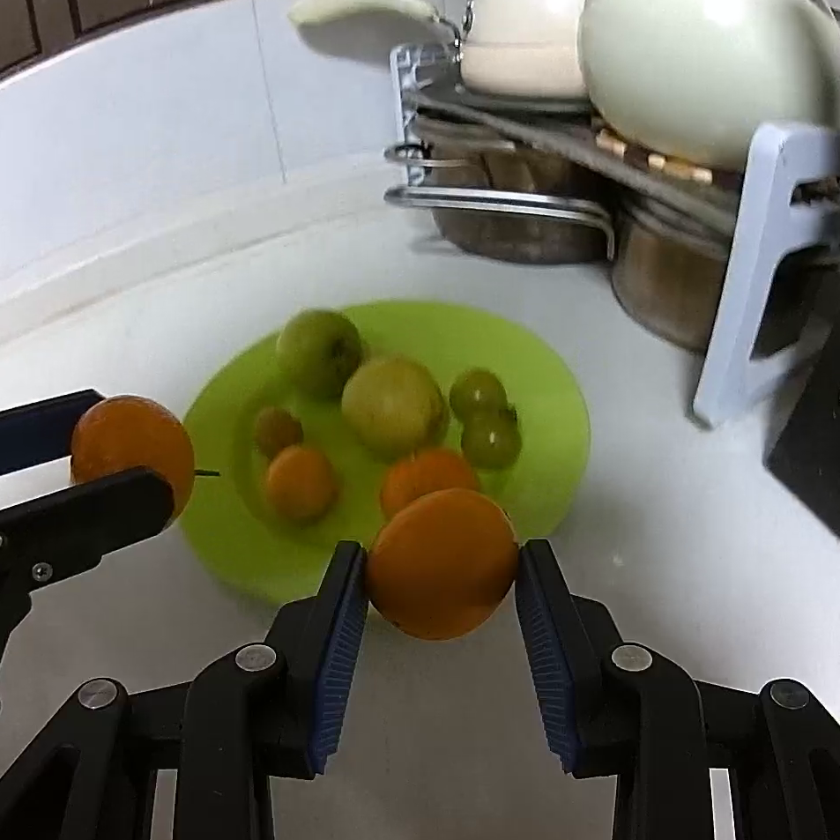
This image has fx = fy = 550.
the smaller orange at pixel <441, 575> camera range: 11 centimetres
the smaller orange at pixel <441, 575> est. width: 3 centimetres
